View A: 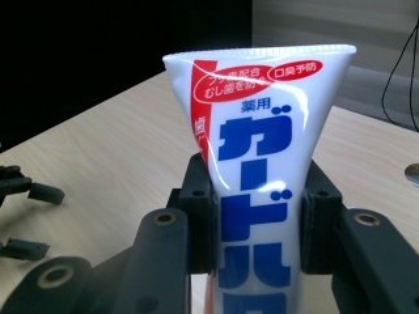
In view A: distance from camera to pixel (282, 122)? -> 7.9 centimeters
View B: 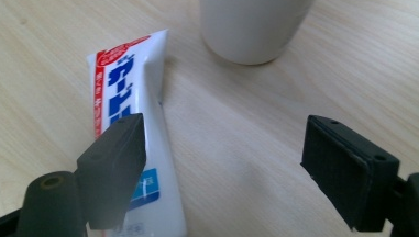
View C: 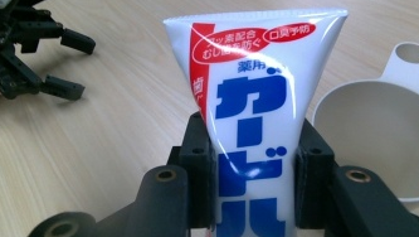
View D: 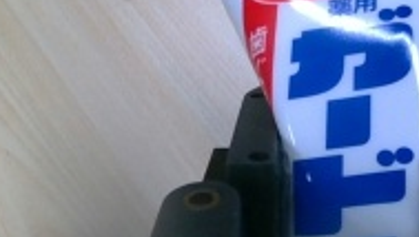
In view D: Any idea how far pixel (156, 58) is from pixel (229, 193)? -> 13.6 centimeters
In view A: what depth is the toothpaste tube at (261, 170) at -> 8.0 centimeters
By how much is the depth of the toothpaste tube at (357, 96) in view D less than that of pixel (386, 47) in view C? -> 22.9 centimeters
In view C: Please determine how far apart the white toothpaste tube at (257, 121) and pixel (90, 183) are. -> 23.6 centimeters
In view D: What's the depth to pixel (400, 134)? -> 7.6 centimeters
